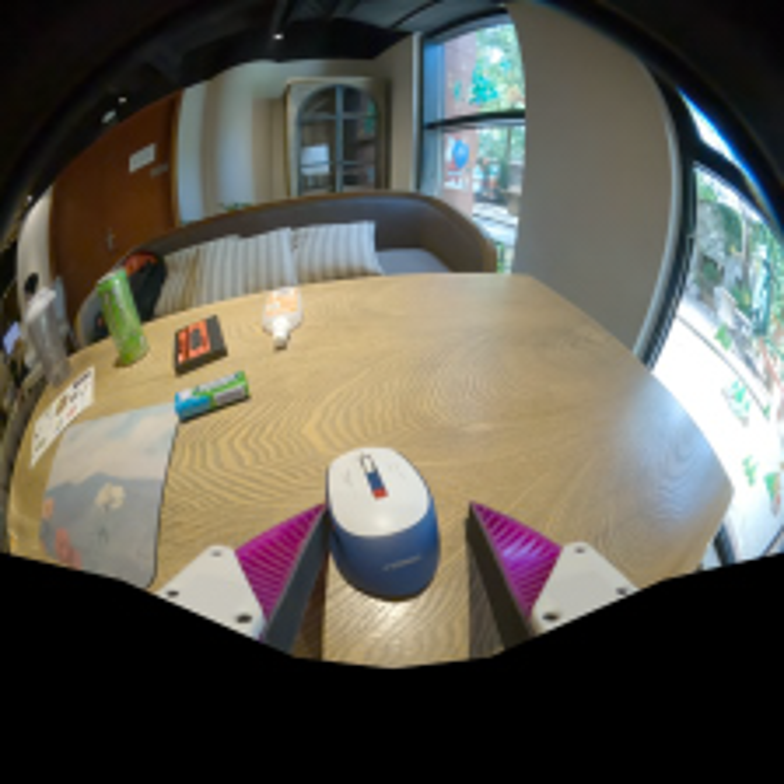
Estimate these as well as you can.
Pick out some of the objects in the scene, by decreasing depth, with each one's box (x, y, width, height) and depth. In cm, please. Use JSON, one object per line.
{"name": "brown sofa", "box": [77, 192, 420, 154], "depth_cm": 129.3}
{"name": "striped pillow", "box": [294, 220, 88, 64], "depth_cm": 108.5}
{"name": "striped pillow", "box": [242, 228, 56, 66], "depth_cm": 105.0}
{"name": "striped pillow", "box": [154, 245, 46, 73], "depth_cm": 102.4}
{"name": "striped pillow", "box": [192, 238, 53, 70], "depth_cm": 100.6}
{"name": "black backpack", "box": [94, 259, 74, 81], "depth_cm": 96.6}
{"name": "clear plastic bottle", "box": [262, 287, 39, 63], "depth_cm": 39.5}
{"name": "black and red box", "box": [175, 315, 53, 59], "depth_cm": 35.2}
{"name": "green and blue pack", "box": [175, 371, 73, 49], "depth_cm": 27.6}

